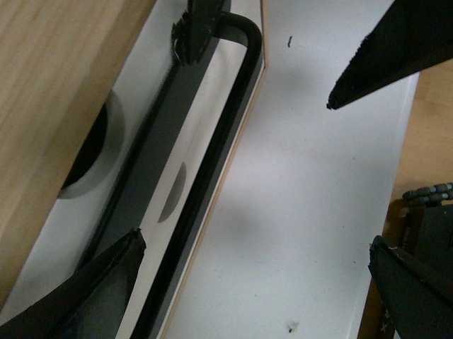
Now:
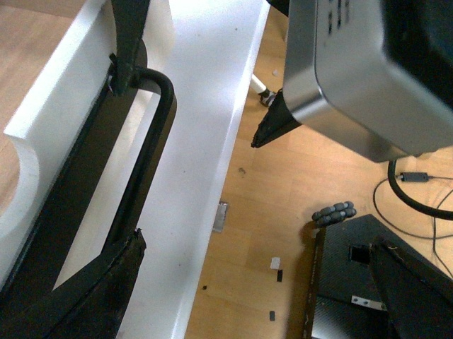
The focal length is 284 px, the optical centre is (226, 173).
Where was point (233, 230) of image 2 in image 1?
hidden
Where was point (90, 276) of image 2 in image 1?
on the gripper
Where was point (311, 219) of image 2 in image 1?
[400, 198]
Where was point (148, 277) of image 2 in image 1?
[317, 272]
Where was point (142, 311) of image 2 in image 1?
[312, 305]
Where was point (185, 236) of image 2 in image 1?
[356, 232]
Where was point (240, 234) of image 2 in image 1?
hidden
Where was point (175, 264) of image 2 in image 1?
[347, 261]
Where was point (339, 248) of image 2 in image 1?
[438, 233]
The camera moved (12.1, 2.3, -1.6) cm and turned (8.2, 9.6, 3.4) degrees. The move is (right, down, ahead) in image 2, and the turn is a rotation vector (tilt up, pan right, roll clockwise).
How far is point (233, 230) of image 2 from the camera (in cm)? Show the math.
Match in image 1: hidden, so can't triangulate
Depth: about 102.9 cm
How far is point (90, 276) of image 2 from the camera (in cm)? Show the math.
Match in image 1: it moves with the camera, so can't triangulate
Depth: about 7.3 cm
